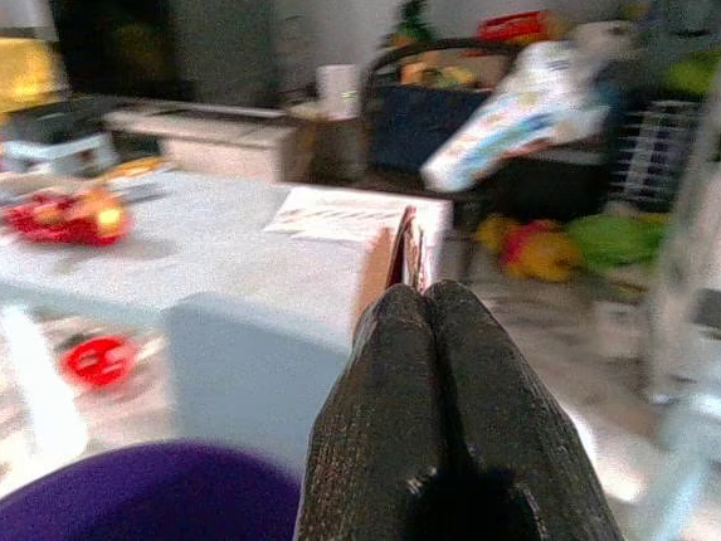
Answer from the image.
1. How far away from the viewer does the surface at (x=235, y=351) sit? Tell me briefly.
The z-distance from the camera to the surface at (x=235, y=351) is 43.6 centimetres.
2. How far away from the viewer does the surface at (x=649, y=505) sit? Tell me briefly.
The z-distance from the camera to the surface at (x=649, y=505) is 85.9 centimetres.
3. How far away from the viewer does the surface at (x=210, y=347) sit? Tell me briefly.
The z-distance from the camera to the surface at (x=210, y=347) is 44.7 centimetres.
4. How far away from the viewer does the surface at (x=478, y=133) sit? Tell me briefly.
The z-distance from the camera to the surface at (x=478, y=133) is 118.0 centimetres.
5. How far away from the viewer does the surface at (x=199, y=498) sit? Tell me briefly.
The z-distance from the camera to the surface at (x=199, y=498) is 37.9 centimetres.
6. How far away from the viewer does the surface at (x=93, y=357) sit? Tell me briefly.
The z-distance from the camera to the surface at (x=93, y=357) is 121.7 centimetres.
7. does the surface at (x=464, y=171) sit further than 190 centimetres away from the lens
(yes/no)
no
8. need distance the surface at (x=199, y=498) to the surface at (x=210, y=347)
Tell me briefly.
The surface at (x=199, y=498) and the surface at (x=210, y=347) sit about 12.2 centimetres from each other.
